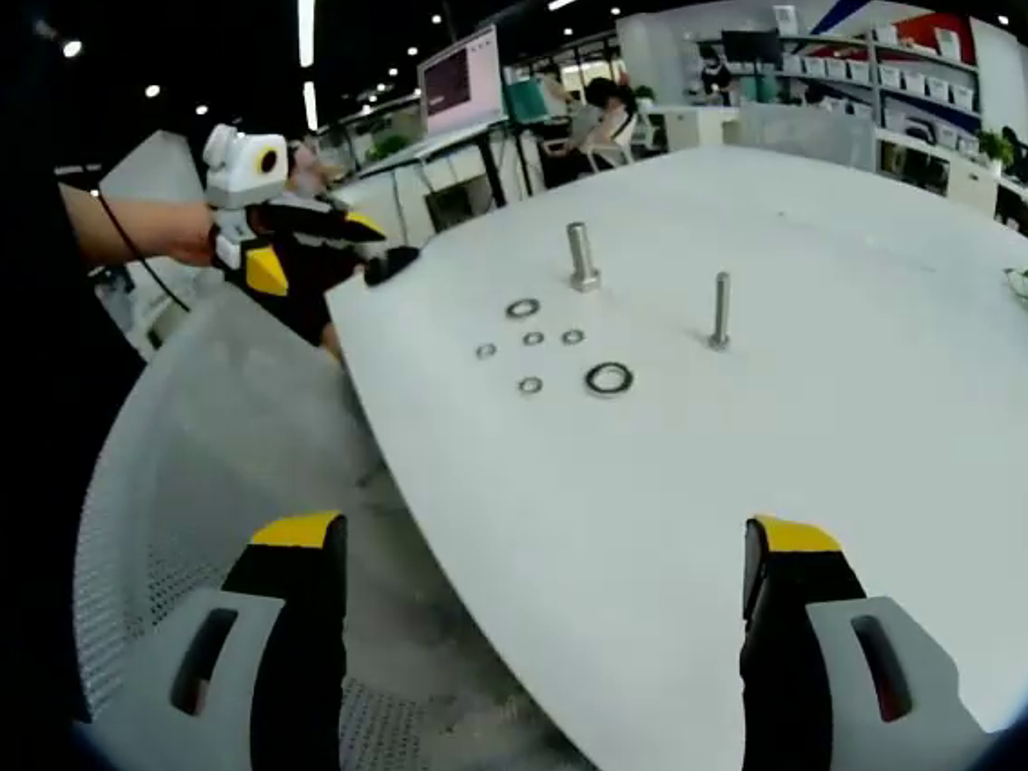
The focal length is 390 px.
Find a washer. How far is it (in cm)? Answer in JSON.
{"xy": [610, 369], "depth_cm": 27.1}
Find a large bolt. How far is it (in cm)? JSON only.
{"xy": [584, 278], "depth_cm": 37.7}
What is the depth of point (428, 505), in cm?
21.2
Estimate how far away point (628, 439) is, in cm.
21.8
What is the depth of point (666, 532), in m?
0.166
